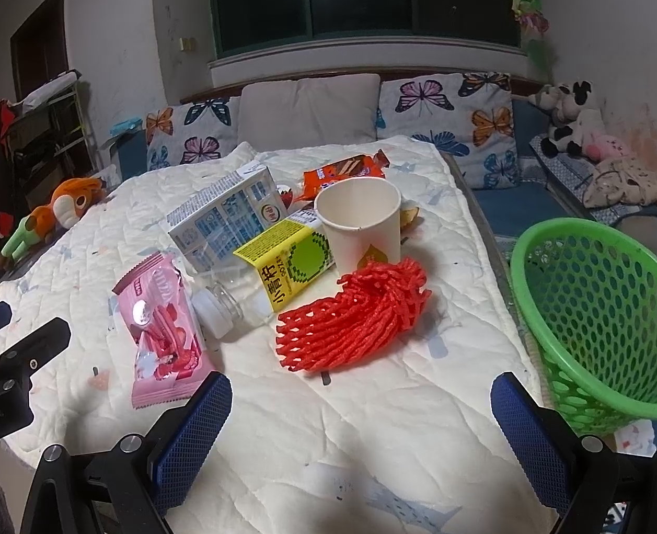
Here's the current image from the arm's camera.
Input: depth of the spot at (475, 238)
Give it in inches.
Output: 13.0 inches or so.
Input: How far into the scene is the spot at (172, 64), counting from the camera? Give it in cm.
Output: About 142.1 centimeters from the camera.
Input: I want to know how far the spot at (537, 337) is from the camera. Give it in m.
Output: About 0.210 meters from the camera.
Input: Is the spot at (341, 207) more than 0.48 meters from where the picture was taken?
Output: Nope.
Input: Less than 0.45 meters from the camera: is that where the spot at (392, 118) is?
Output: Nope.
